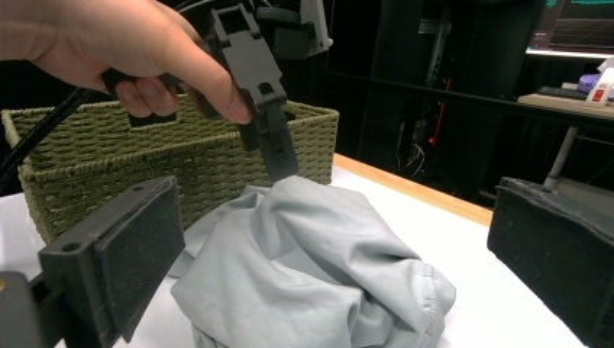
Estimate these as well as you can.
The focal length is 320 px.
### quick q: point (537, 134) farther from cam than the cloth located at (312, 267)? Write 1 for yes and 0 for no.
1

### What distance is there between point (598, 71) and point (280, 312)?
Roughly 160.5 cm.

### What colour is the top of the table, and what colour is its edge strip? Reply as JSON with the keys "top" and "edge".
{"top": "white", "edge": "light orange-brown"}

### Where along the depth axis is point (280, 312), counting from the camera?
Roughly 21.3 cm.

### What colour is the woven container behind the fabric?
The woven container is olive green.

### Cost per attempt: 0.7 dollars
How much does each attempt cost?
0.7 dollars

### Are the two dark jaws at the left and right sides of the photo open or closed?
The jaws are open, with a wide gap between them.

